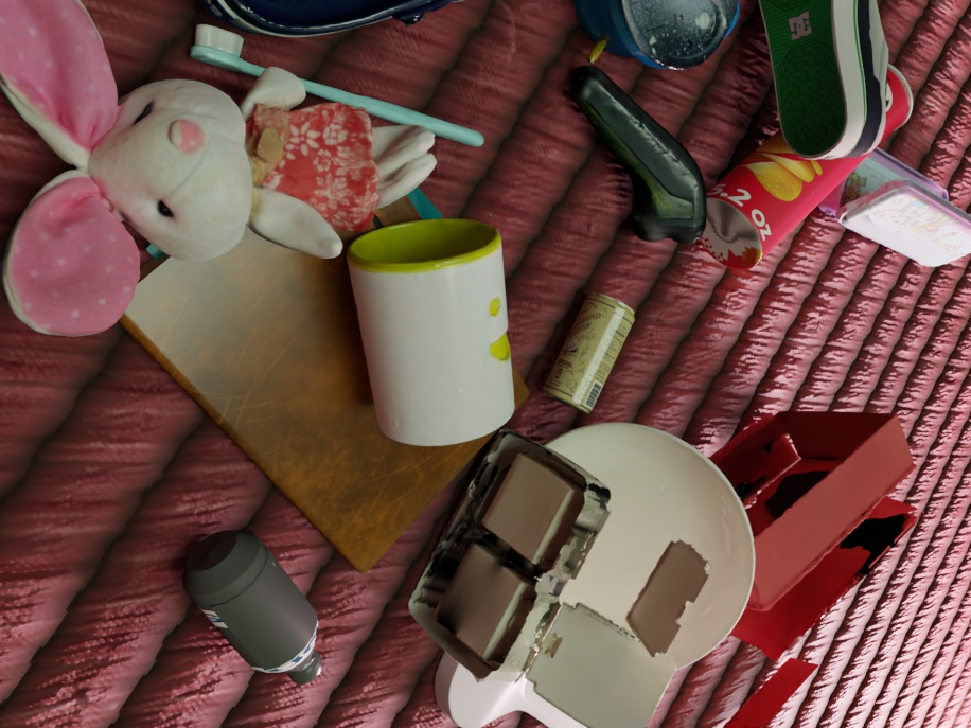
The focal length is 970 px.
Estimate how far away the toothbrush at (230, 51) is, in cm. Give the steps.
Edge pixels: (193, 43), (482, 136)
Real span across the line of sight ≈ 16.5 cm
Apparent span = √((482 - 193)² + (136 - 43)²) = 304 px
Depth = focal length × real span / apparent span = 970 × 16.5 / 304 = 52.6 cm
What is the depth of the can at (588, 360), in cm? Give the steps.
Edge pixels: (616, 298), (566, 403)
Real span across the line of sight ≈ 8.3 cm
Apparent span = √((616 - 566)² + (403 - 298)²) = 116 px
Depth = focal length × real span / apparent span = 970 × 8.3 / 116 = 69.4 cm
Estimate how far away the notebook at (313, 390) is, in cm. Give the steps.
Edge pixels: (168, 258), (417, 517)
Real span across the line of sight ≈ 20.9 cm
Apparent span = √((417 - 168)² + (517 - 258)²) = 359 px
Depth = focal length × real span / apparent span = 970 × 20.9 / 359 = 56.5 cm
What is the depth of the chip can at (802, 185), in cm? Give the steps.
Edge pixels: (706, 251), (900, 71)
Real span across the line of sight ≈ 21.4 cm
Apparent span = √((900 - 706)² + (251 - 71)²) = 265 px
Depth = focal length × real span / apparent span = 970 × 21.4 / 265 = 78.3 cm
